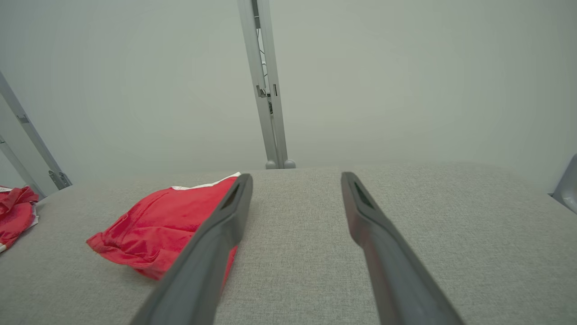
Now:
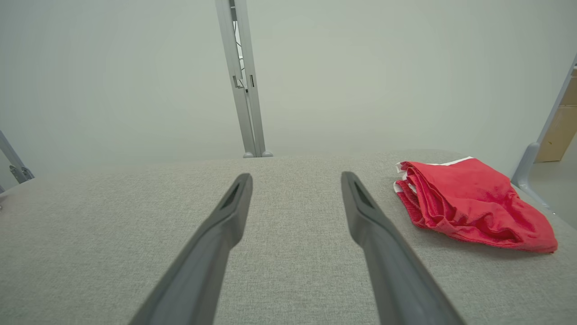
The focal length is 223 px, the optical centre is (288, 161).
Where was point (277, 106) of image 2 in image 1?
[299, 115]
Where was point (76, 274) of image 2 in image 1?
[105, 292]
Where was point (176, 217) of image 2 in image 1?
hidden
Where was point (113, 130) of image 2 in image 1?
[141, 138]
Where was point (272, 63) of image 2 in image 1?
[295, 72]
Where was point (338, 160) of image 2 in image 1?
[365, 174]
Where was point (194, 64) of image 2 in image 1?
[218, 74]
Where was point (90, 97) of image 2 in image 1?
[120, 107]
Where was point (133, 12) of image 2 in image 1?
[160, 25]
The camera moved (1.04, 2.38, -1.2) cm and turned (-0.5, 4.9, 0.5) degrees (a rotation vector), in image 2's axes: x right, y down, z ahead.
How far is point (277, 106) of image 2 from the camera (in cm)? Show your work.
Same point in image 1: (299, 115)
Lens distortion: small
Without the rotation = (299, 115) rotated by (0.5, -4.9, -0.5) degrees = (280, 113)
Disparity in y = 113 − 106 = 7 px, too small to triangulate
Depth by eye ≈ 71.7 cm
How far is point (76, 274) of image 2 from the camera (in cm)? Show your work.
Same point in image 1: (105, 292)
Lens distortion: too large to triangulate
Depth by eye ≈ 25.2 cm
